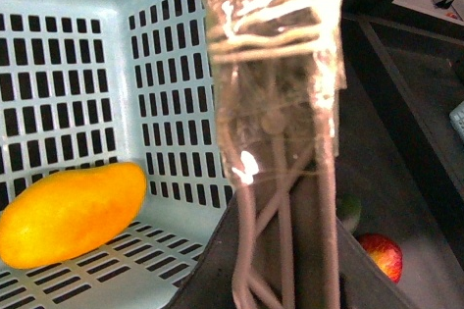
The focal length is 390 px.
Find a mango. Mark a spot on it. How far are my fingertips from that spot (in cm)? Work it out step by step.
Where the fingertips would meet: at (273, 176), depth ≈ 10.2 cm
Mango: at (69, 215), depth ≈ 25.9 cm
Forward = object depth - fingertip depth = 25.9 - 10.2 = 15.7 cm
Right of the fingertips ≈ -11.9 cm
Down from the fingertips ≈ 5.5 cm
Straight-line distance = √(forward² + right² + down²) = √(15.7² + (-11.9)² + 5.5²) = 20.5 cm
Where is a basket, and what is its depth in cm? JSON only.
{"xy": [18, 61], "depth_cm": 29.6}
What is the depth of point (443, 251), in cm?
76.1
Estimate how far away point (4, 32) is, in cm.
29.0
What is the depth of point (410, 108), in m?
0.875
